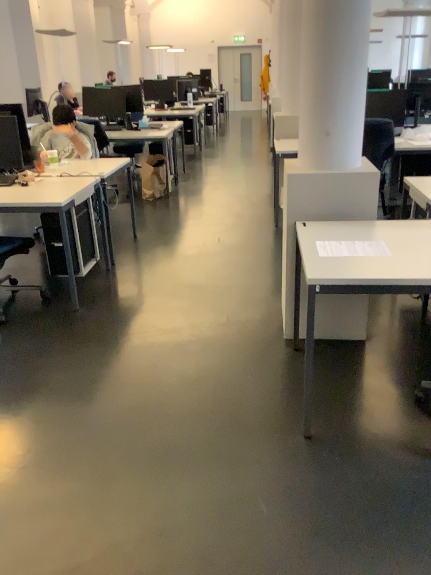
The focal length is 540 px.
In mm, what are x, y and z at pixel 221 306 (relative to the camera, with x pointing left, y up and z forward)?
(-44, -131, 3612)

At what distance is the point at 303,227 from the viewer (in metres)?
2.64

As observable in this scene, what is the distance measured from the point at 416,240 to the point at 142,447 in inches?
59.3

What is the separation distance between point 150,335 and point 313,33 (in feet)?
6.14

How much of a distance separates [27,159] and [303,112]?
2398mm

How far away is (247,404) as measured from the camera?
2563 mm

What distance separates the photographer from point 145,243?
499 cm

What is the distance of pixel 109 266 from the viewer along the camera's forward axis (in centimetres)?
424

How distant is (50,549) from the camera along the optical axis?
5.94 ft

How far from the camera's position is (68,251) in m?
3.67

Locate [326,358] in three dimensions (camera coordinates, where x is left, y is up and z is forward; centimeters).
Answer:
(-61, -38, 293)

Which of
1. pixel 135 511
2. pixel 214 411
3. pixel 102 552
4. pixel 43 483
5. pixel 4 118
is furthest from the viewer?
pixel 4 118

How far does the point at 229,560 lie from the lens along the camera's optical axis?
174 cm

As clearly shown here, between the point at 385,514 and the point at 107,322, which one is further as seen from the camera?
the point at 107,322

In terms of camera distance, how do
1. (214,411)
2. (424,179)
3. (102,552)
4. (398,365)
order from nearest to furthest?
(102,552)
(214,411)
(398,365)
(424,179)

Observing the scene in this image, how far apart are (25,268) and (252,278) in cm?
168

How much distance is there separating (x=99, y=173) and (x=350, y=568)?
134 inches

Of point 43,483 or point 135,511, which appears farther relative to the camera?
point 43,483

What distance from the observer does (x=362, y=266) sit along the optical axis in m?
2.15

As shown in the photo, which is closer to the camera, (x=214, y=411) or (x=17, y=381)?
(x=214, y=411)

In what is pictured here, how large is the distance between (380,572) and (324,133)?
6.64 ft

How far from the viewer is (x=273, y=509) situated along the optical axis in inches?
76.3

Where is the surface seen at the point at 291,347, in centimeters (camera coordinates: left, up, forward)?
(-42, -33, 298)
